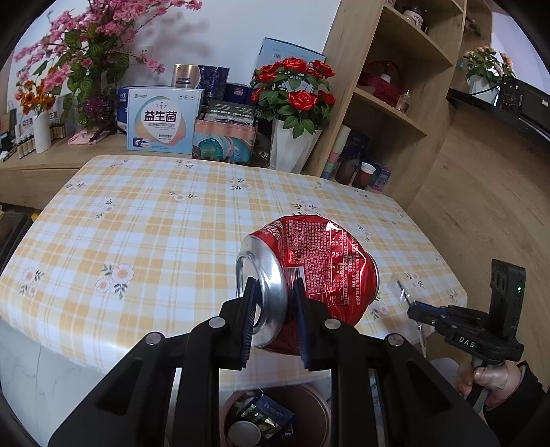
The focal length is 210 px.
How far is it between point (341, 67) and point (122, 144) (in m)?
0.890

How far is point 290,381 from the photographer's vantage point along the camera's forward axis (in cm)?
23.1

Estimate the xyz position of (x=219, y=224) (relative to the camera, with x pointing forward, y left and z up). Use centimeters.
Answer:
(41.1, 10.7, 0.8)

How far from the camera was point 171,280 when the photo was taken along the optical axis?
286 mm

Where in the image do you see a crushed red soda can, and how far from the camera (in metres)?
[316,265], 0.139 metres

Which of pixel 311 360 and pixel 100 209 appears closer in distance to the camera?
pixel 311 360

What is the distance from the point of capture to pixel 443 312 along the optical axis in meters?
0.186

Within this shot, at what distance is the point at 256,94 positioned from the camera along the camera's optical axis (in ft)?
2.034

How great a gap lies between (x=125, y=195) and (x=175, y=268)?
0.803 ft

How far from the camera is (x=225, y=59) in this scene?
690mm

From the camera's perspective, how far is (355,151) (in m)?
0.976

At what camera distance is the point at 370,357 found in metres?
0.063

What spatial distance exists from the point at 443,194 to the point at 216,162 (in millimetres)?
925

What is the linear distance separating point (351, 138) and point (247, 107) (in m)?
0.531

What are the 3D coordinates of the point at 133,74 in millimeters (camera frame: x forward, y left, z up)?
(625, 656, 721)

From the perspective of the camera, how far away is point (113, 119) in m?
0.663

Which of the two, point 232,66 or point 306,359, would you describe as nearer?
point 306,359

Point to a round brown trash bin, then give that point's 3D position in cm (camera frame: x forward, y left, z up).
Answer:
(311, 406), at (39.7, -9.7, -45.9)

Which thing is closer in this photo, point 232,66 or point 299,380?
point 299,380
